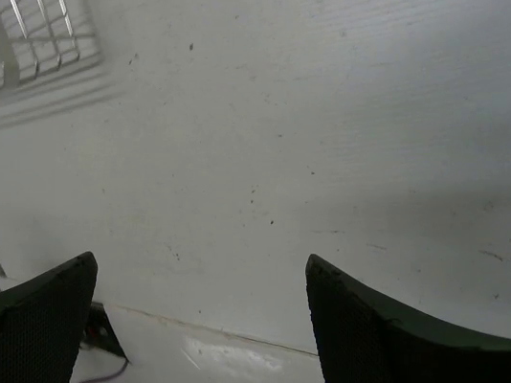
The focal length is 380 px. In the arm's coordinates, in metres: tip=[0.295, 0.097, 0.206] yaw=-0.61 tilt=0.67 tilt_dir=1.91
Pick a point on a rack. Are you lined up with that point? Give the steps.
Rack: pixel (23, 33)
Going straight down, the gripper lands at: (345, 139)
Gap right in the picture ≈ -0.388 m
Gap up in the picture ≈ 0.063 m
Picture right, in the arm's axes = (cos(yaw), sin(yaw)) = (cos(-0.61), sin(-0.61)) = (0.820, -0.573)
Picture up, in the arm's axes = (-sin(yaw), cos(yaw)) = (0.573, 0.820)
Move = gap right * picture right + gap up * picture up = -0.388 * (0.820, -0.573) + 0.063 * (0.573, 0.820) = (-0.282, 0.274) m
New position = tip + move = (0.295, 0.097) + (-0.282, 0.274) = (0.013, 0.371) m
Distance to move = sqrt((-0.282)^2 + 0.274^2) = 0.393 m
Lined up (within 0.02 m)? 0.393 >= 0.02, so no
